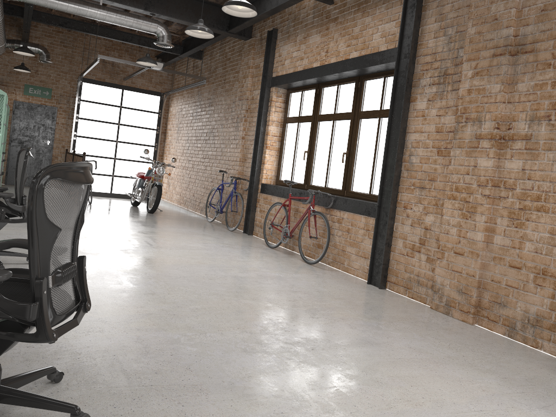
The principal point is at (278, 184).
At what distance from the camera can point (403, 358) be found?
10.6ft

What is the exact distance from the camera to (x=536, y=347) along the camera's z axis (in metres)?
3.78

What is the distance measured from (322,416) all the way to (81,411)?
109cm

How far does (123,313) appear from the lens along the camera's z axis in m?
3.44

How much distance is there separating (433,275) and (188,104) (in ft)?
28.9

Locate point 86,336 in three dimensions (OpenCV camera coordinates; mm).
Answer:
(-1169, 931, 2930)

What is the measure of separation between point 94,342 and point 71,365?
333 mm

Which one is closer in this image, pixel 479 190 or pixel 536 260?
pixel 536 260

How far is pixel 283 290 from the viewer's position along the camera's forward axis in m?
4.68

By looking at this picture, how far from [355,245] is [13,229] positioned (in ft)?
14.1

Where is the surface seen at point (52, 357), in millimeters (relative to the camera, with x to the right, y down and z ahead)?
(-1218, 933, 2596)

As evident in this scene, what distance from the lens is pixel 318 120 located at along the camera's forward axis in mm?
7320

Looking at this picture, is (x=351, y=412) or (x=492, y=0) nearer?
(x=351, y=412)

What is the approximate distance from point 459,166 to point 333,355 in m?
2.36

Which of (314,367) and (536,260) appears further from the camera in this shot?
(536,260)

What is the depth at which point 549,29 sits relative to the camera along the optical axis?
394 centimetres

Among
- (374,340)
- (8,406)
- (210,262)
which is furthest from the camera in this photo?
(210,262)

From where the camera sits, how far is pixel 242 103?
909 cm

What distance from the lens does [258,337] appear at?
130 inches

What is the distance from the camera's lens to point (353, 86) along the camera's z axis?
6640 millimetres

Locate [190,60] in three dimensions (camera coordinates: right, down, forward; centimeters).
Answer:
(-223, -316, 1230)

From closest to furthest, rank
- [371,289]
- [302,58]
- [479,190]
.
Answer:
[479,190]
[371,289]
[302,58]

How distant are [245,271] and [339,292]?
108 cm
